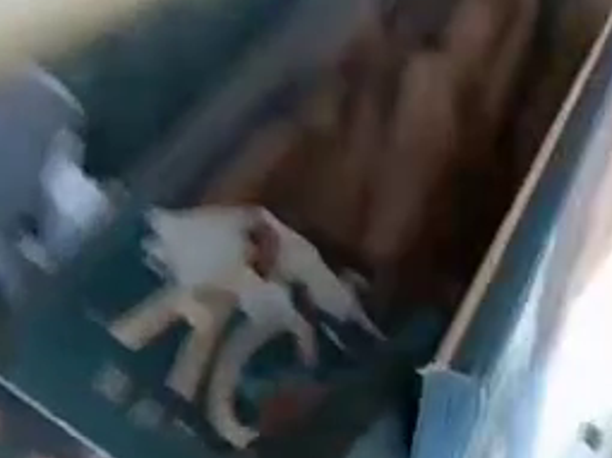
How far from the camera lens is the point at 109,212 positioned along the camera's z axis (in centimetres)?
11.8

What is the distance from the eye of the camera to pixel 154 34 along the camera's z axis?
0.139 m

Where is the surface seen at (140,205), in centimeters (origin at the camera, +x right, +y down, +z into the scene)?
(-2.3, -0.3, 12.0)

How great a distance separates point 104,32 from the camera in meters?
0.134

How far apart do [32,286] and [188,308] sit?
0.84 inches

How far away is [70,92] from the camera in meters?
0.125

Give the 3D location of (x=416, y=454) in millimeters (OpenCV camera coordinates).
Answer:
(13, 26, 89)

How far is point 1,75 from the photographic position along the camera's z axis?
0.125 m

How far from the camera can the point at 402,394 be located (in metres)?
0.091

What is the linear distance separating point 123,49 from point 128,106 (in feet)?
0.045

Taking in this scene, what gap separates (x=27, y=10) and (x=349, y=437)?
8.3cm

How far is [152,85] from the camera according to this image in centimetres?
13.0

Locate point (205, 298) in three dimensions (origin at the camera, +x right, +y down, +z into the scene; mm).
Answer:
(-15, 11, 125)

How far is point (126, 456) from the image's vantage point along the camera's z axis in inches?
4.52

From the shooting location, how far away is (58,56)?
131 mm
